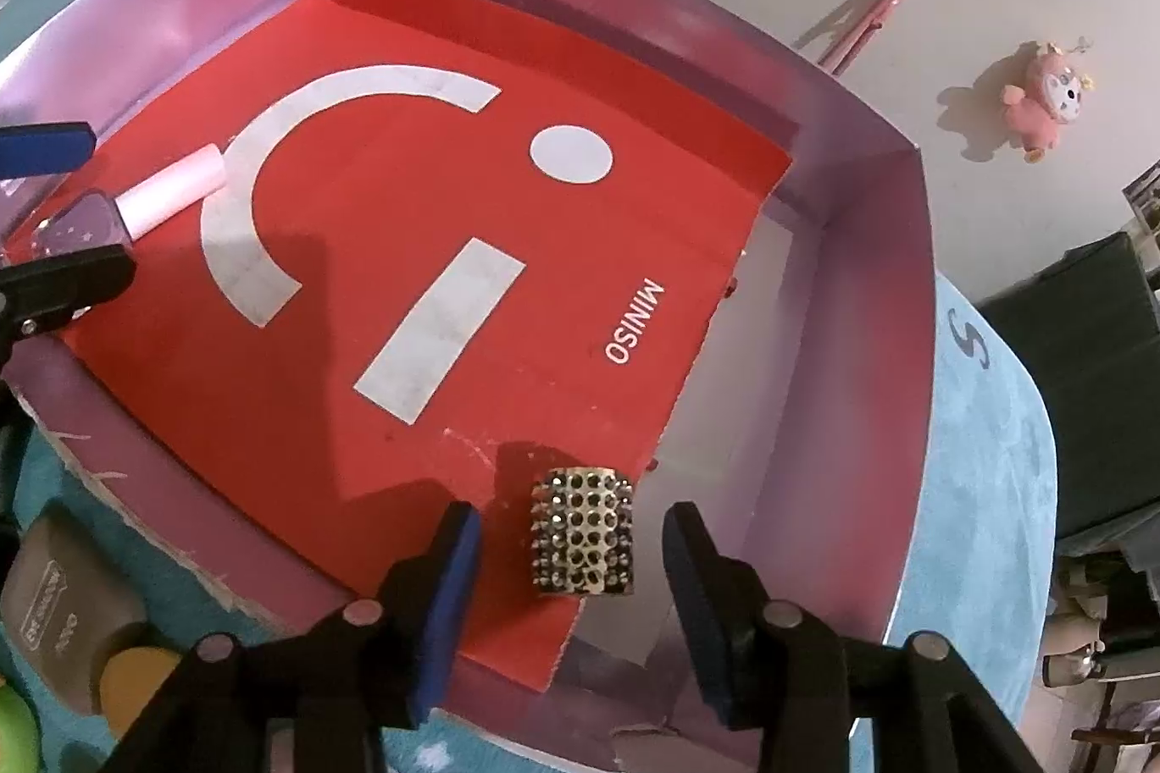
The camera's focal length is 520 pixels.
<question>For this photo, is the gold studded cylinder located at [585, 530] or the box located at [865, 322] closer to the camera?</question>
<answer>It's the gold studded cylinder.</answer>
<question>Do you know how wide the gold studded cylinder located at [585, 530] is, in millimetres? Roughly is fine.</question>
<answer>Just about 24 mm.</answer>
